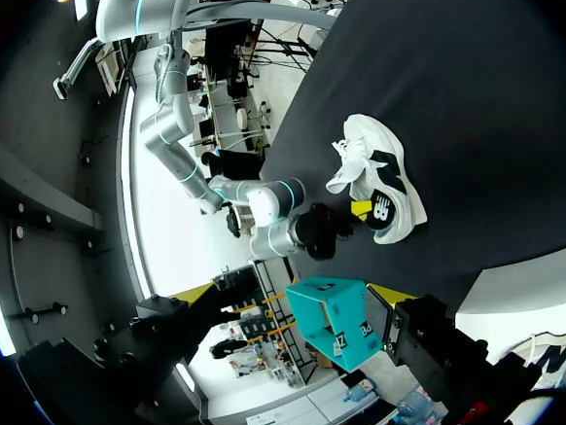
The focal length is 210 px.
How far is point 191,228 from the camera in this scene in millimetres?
3203

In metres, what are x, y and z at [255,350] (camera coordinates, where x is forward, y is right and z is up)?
(2.910, -0.497, -2.351)

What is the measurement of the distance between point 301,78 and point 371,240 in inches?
78.29

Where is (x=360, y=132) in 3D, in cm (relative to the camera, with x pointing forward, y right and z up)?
(38.2, 15.9, 16.6)

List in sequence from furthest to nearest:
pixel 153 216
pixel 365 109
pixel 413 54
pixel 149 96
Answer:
pixel 149 96, pixel 153 216, pixel 365 109, pixel 413 54

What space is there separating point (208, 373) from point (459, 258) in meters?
4.03

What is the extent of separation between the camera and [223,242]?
330.7 cm

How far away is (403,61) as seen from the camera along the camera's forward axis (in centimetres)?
26.7

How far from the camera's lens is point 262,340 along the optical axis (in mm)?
2631

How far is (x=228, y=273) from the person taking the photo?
2.78 metres

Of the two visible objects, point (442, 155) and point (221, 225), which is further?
point (221, 225)

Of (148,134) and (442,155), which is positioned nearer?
(442,155)

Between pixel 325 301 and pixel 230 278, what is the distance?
2.47 meters

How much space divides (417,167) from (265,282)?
336.1 cm

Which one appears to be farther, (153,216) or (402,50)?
(153,216)

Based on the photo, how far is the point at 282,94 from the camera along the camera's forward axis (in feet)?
7.57

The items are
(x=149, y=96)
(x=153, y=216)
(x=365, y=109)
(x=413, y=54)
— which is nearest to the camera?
(x=413, y=54)

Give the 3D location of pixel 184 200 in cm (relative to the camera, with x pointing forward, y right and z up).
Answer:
(326.9, -171.2, 19.7)

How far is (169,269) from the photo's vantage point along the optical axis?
2.93 meters

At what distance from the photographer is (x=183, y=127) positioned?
53.0 centimetres

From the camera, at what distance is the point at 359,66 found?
37.0 cm

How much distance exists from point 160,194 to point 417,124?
374.9 cm

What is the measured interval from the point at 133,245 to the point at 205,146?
2.11 m
